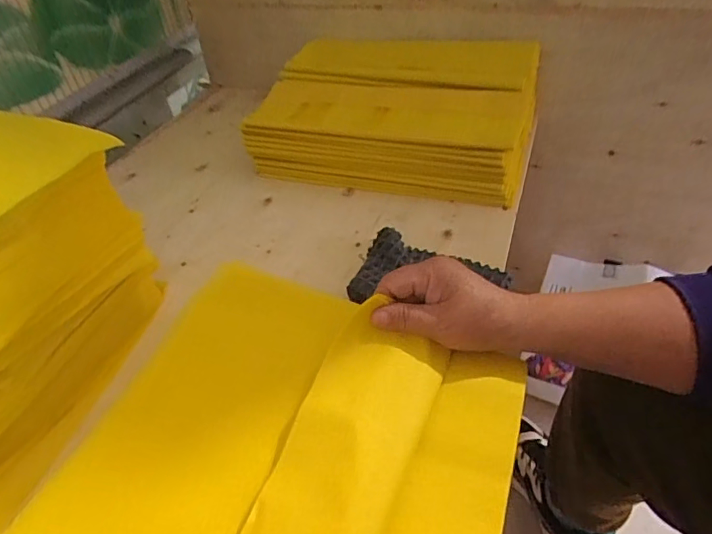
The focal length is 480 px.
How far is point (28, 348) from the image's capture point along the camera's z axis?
405 mm

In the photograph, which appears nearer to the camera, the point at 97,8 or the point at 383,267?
the point at 383,267

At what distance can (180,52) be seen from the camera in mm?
988

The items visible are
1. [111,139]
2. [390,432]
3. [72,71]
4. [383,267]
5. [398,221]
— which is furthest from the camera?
[72,71]

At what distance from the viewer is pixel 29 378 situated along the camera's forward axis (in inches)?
16.20

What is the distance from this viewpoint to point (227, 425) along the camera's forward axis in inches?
13.40

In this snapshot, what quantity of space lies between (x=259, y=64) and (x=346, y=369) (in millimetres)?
946

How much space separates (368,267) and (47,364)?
0.314 m

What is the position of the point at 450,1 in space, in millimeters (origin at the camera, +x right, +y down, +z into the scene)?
(157, -441, 803)

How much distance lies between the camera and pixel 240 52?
3.545 feet

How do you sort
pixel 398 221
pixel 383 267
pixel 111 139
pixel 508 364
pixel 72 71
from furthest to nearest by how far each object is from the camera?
pixel 72 71, pixel 398 221, pixel 383 267, pixel 111 139, pixel 508 364

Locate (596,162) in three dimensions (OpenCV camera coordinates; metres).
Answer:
(0.422, -0.184, 0.849)

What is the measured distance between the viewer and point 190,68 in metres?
1.038

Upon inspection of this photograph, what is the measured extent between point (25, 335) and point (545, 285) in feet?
2.702

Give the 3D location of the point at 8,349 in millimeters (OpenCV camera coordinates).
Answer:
(-281, 67, 391)

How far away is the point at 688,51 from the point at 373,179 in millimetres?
506

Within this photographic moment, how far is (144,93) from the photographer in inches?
37.60

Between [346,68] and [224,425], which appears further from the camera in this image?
[346,68]

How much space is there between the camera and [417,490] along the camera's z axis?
30.6 cm

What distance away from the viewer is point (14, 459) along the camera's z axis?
0.414 meters

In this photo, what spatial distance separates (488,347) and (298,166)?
0.433 metres

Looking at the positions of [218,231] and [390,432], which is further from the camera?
[218,231]

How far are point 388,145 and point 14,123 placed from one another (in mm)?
401
